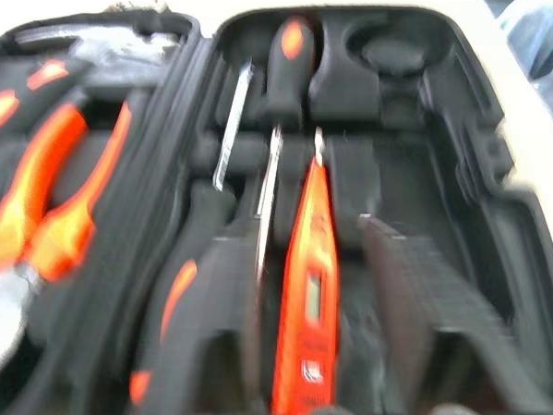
By my estimate, the tester seen at 306,291 is 11.3 centimetres from the camera.
The distance between the lens and point 117,412 is 10.9 centimetres.
From where the picture was taken, point 467,84 is about 17.3 centimetres away.
The camera depth at point 27,229 is 14.2 centimetres.
With point 73,345 set to zero depth, point 186,134 sits at 5.7 centimetres.
Point 65,281 sits 12.6 centimetres from the camera.
Point 467,84 lies at a distance from point 27,229 of about 20.3 centimetres.
From the lens, point 379,73 is about 19.6 centimetres away.
